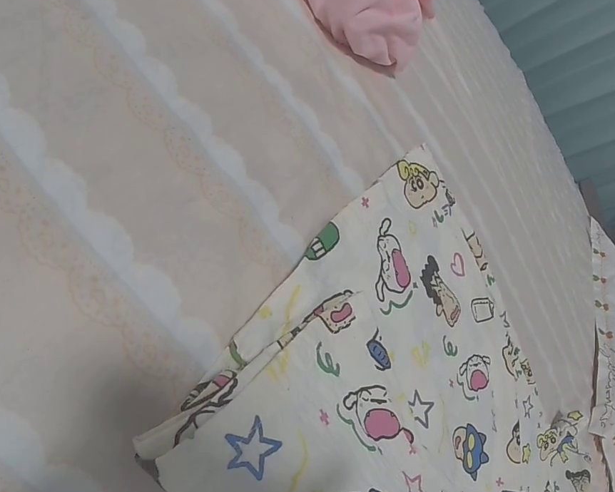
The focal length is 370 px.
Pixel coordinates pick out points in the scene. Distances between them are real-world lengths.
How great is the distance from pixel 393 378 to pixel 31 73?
252 millimetres

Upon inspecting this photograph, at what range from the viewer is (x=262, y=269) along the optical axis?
185 millimetres

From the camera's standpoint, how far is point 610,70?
3.589 ft

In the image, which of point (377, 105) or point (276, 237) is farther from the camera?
point (377, 105)

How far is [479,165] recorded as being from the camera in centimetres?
44.3

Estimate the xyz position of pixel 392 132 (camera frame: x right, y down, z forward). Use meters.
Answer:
(0.071, -0.098, 0.312)

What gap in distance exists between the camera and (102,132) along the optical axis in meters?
0.153

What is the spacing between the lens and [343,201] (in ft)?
0.797

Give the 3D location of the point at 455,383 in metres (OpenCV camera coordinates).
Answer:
(0.119, 0.107, 0.268)

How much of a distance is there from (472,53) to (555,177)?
44.4cm

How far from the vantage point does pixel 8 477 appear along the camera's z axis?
8.7 cm

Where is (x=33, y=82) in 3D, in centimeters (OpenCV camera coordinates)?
(-11.8, -7.6, 13.8)

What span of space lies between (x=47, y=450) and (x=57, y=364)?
30 mm

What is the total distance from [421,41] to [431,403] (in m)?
0.442

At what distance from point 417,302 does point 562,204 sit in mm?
818

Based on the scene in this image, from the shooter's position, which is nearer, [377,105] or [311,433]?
[311,433]

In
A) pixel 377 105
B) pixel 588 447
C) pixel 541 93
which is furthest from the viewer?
pixel 541 93

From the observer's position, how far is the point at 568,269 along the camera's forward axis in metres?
0.679

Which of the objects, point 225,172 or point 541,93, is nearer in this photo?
point 225,172

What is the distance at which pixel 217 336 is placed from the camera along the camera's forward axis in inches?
6.15

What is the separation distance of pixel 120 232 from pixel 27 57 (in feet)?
0.314

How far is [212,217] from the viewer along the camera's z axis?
0.175m

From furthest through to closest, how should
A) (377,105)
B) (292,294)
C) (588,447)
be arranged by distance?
(588,447) → (377,105) → (292,294)
